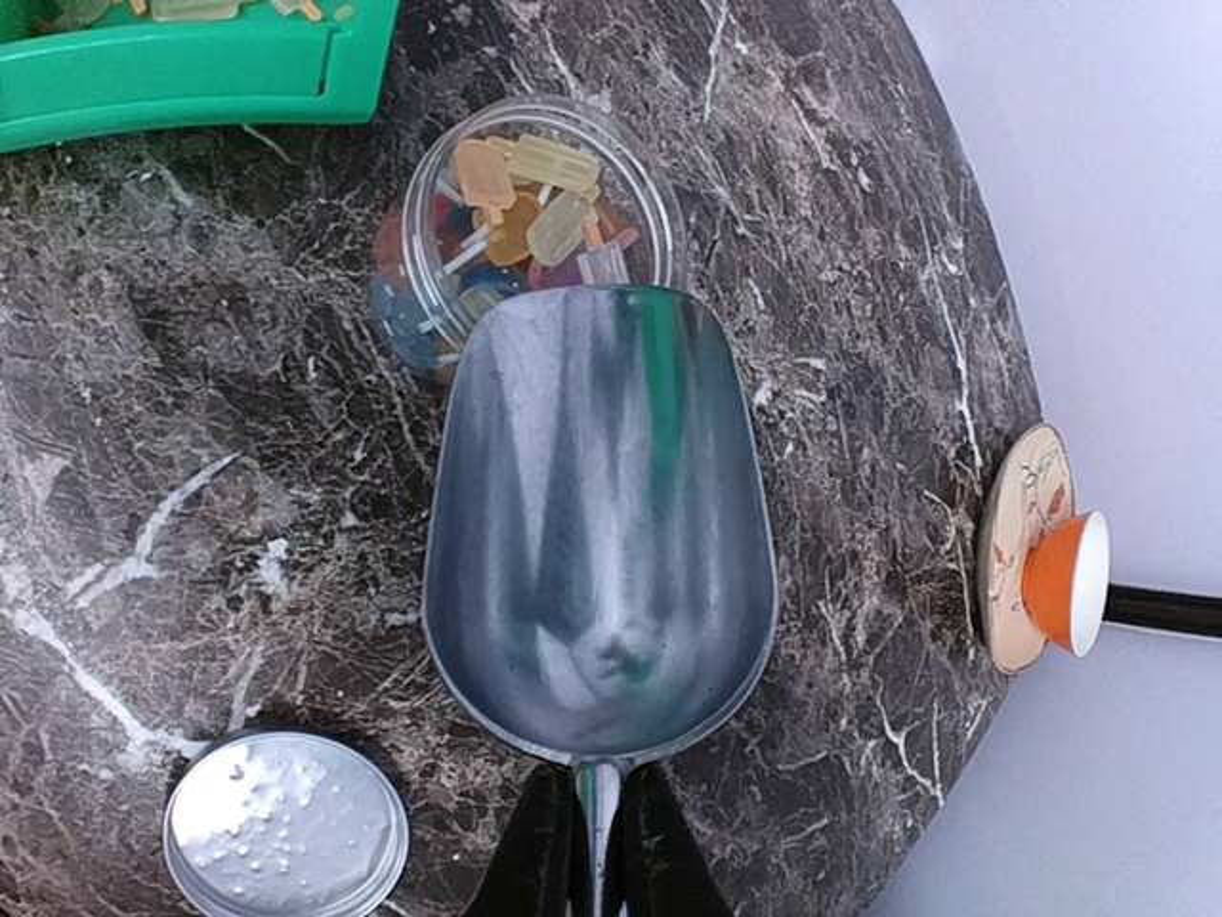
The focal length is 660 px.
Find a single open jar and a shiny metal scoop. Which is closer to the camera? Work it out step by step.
Single open jar: at (417, 249), depth ≈ 15.6 cm
Shiny metal scoop: at (598, 554), depth ≈ 9.7 cm
Comparison: 9.7 < 15.6
Answer: shiny metal scoop
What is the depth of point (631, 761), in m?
0.084
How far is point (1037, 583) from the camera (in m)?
0.427
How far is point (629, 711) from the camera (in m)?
0.088
